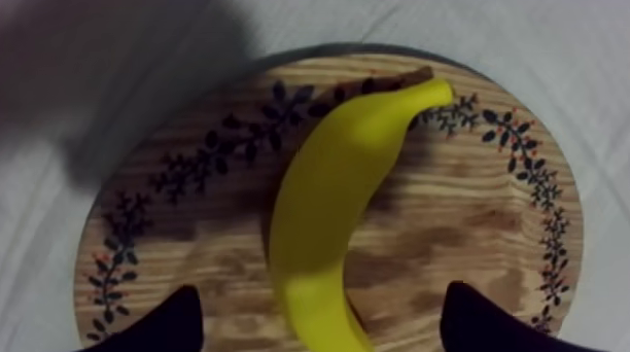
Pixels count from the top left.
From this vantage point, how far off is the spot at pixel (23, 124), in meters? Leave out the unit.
0.156
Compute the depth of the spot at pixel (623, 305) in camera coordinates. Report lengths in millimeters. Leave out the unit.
277
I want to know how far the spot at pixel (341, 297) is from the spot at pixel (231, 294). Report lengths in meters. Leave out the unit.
0.057
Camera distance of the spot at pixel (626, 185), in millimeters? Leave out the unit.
229
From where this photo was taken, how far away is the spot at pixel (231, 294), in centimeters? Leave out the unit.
19.5
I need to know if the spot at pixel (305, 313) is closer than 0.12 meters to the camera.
no
